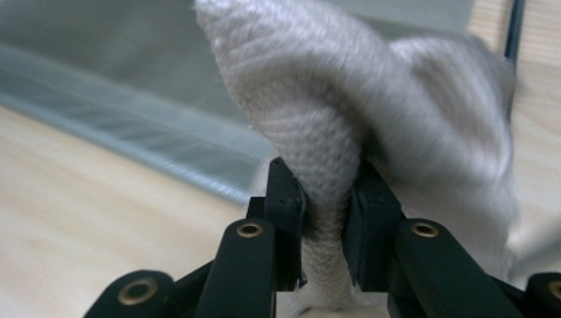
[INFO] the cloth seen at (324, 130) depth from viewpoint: 7.3 centimetres
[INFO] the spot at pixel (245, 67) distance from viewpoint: 6.9 centimetres
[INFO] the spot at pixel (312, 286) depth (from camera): 10.9 centimetres
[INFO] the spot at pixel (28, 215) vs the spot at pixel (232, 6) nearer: the spot at pixel (232, 6)
